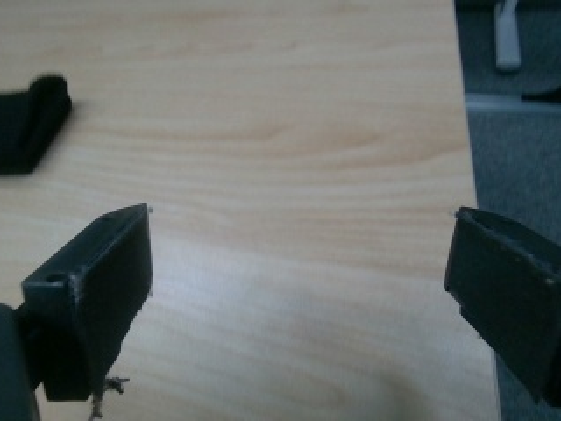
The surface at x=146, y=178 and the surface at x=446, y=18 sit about 24cm from each other.
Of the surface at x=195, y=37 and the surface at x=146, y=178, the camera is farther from the surface at x=195, y=37.
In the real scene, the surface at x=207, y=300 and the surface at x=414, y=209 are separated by 9cm, point to point.
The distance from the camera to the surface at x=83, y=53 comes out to 31cm.
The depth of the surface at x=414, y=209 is 17cm.
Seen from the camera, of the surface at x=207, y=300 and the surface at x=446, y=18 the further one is the surface at x=446, y=18.
